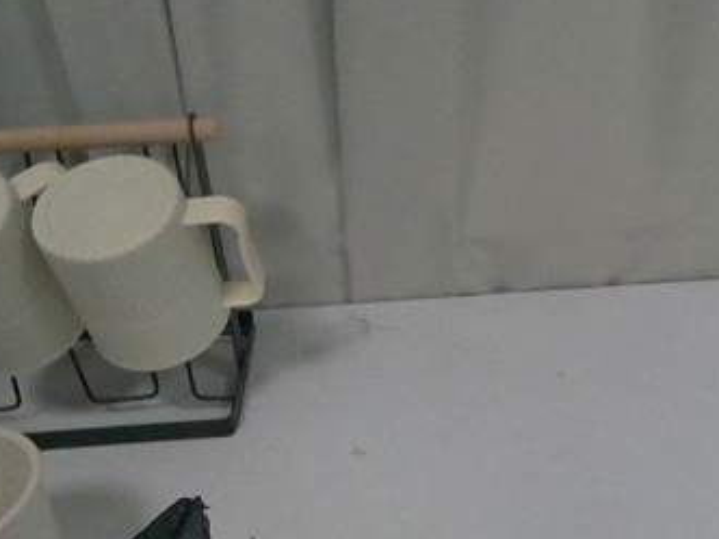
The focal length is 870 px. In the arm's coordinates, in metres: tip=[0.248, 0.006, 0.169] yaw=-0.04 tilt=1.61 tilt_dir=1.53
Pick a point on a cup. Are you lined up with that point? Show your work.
Cup: pixel (118, 232)
Going straight down, the gripper lands: below the picture
Error right in the picture ≈ -0.178 m
Error up in the picture ≈ 0.316 m
Picture right, in the arm's axes = (cos(yaw), sin(yaw)) = (cos(-0.04), sin(-0.04)) = (0.999, -0.040)
Picture up, in the arm's axes = (-sin(yaw), cos(yaw)) = (0.040, 0.999)
Move = error right × picture right + error up × picture up = -0.178 × (0.999, -0.040) + 0.316 × (0.040, 0.999) = (-0.165, 0.323) m
Goal = tip + move = (0.248, 0.006) + (-0.165, 0.323) = (0.083, 0.329) m
Distance to move = √((-0.165)² + 0.323²) = 0.363 m
Lined up (within 0.02 m)? 0.363 ≥ 0.02, so no
